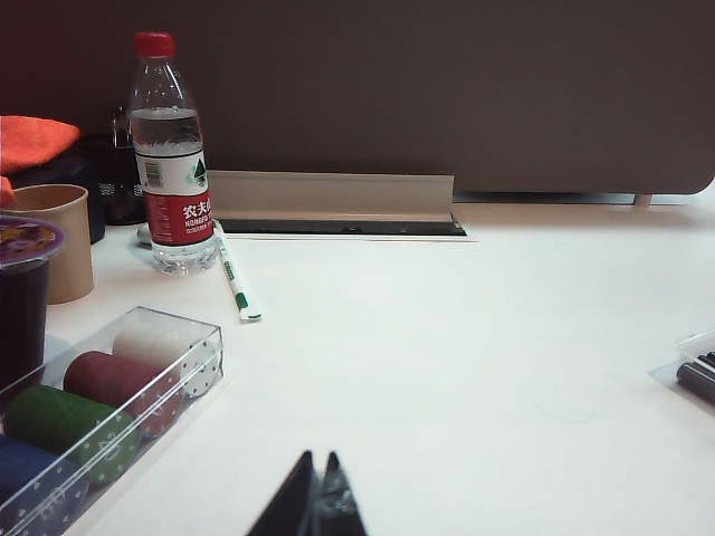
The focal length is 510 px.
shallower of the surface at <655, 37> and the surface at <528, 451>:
The surface at <528, 451>
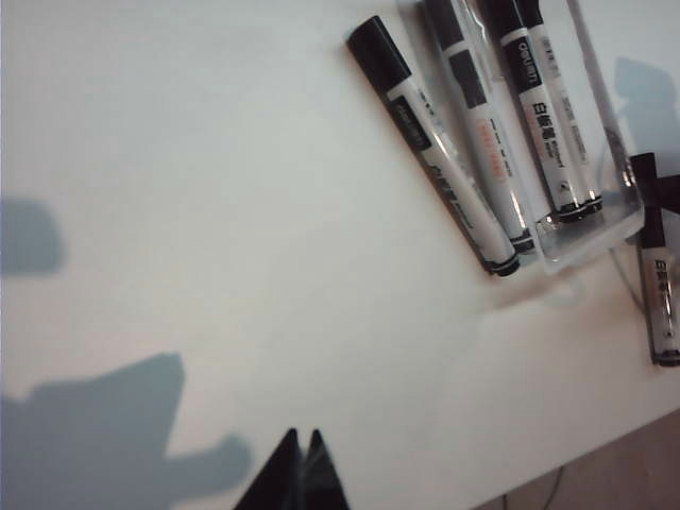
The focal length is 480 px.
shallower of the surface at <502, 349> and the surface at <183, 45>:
The surface at <183, 45>
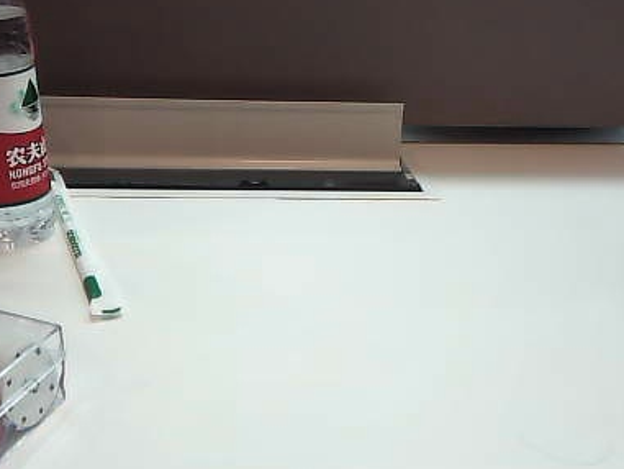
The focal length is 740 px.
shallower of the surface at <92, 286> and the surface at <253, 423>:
The surface at <253, 423>
